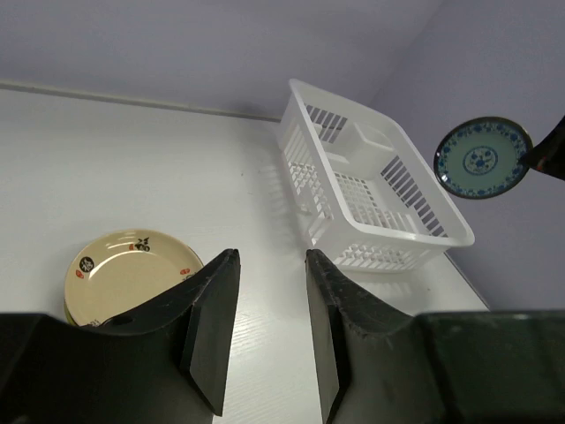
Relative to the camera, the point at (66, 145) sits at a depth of 527 mm.
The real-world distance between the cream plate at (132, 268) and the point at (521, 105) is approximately 815 mm.
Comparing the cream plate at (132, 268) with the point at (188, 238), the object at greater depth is the point at (188, 238).
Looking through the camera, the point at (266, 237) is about 587 mm away.
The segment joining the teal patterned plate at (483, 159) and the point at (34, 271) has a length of 666 mm.
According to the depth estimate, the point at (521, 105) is 730 mm from the camera.
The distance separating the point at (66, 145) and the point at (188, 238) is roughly 240 mm.
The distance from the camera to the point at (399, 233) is 518 mm.
